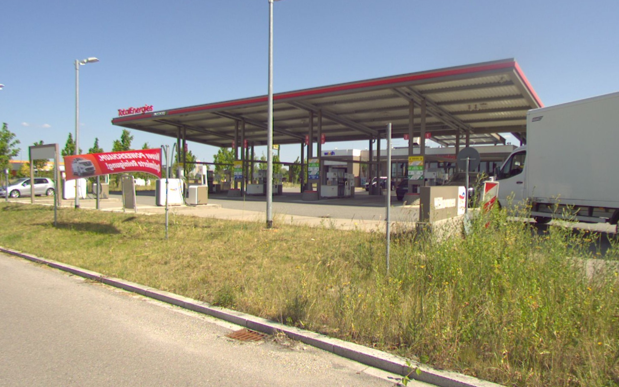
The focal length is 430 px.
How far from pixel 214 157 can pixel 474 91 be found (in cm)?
4426

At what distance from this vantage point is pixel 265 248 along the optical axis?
7.66m

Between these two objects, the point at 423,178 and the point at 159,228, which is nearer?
the point at 159,228

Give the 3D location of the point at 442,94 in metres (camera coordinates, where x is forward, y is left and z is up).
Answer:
(22.60, -7.15, 5.16)

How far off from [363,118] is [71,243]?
22.2 metres

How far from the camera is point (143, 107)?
3370 cm

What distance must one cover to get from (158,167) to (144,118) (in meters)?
26.3

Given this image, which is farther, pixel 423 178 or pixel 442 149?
pixel 442 149

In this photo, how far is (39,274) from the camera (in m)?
7.95

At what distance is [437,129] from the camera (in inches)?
1207

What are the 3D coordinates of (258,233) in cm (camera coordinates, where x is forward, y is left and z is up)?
(885, 104, -79)

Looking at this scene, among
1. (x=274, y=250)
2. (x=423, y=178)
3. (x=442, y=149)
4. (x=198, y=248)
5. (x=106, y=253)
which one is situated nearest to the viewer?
(x=274, y=250)

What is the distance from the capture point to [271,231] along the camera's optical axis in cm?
895

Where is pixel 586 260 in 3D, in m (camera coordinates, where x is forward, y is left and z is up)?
(4.61, -3.04, -0.71)

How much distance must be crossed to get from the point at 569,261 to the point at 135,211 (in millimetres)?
12020

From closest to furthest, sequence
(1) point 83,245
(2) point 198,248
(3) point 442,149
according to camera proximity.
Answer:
(2) point 198,248
(1) point 83,245
(3) point 442,149

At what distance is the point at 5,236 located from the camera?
12674 mm

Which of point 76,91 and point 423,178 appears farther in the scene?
point 423,178

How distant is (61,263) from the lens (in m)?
8.56

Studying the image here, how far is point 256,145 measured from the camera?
4265 centimetres

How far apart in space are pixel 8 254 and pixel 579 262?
1150 centimetres

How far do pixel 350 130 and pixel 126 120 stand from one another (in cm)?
1833

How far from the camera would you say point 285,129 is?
3469 centimetres
